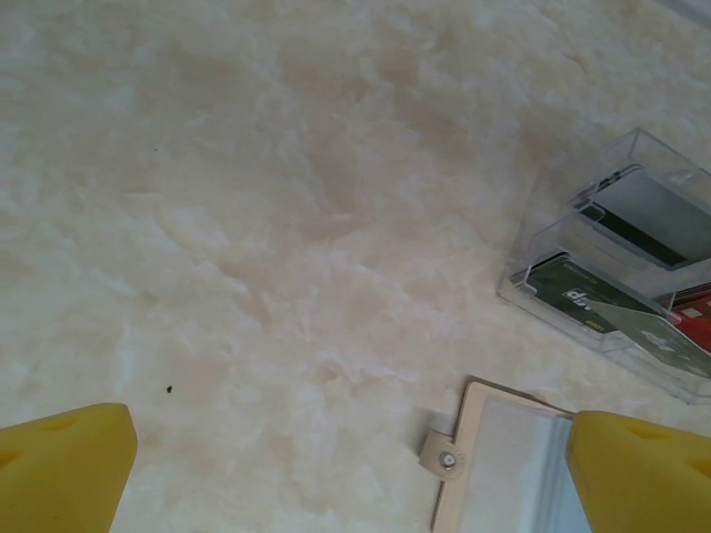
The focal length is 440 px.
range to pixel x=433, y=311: 313 millimetres
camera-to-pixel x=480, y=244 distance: 333 millimetres
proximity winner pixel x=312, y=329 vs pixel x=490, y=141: pixel x=312, y=329
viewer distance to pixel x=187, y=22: 307 millimetres
